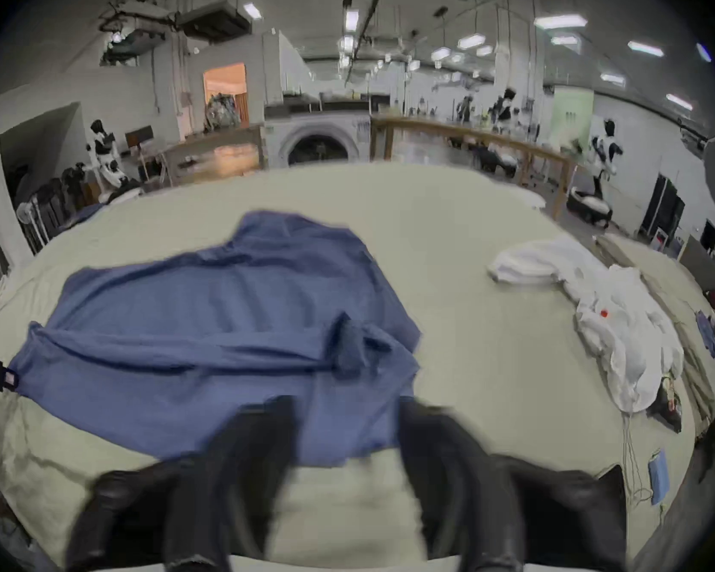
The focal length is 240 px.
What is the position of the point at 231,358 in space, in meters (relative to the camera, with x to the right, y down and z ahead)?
(-0.116, 0.067, 0.199)

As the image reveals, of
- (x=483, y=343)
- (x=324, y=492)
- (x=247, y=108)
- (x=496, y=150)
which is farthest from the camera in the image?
(x=247, y=108)

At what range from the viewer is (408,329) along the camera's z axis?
8.91 inches

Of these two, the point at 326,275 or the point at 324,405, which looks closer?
the point at 324,405

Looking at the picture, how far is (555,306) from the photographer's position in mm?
275

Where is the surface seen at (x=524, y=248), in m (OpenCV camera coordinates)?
(0.272, -0.061, 0.336)

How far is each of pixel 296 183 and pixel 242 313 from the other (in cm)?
50.6

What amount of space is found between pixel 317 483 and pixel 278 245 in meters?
0.29

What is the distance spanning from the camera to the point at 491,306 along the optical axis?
0.28 meters

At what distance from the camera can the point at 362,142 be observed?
3.999 feet

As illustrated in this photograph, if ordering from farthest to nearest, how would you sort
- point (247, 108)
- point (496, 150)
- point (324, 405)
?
point (247, 108) → point (496, 150) → point (324, 405)

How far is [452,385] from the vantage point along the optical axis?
201 mm

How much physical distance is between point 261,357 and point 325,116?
4.348 feet

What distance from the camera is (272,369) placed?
0.20 metres

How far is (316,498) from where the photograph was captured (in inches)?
5.08

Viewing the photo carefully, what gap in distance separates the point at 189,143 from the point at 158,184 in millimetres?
3808

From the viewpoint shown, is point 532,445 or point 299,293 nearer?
point 532,445

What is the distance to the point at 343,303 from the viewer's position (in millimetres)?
266

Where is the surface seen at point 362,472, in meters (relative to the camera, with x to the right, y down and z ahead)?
(0.005, 0.138, 0.146)

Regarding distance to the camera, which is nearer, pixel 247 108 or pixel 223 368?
pixel 223 368

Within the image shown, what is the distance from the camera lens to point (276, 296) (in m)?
0.28

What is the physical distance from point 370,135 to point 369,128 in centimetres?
4.0

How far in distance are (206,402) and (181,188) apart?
921 millimetres
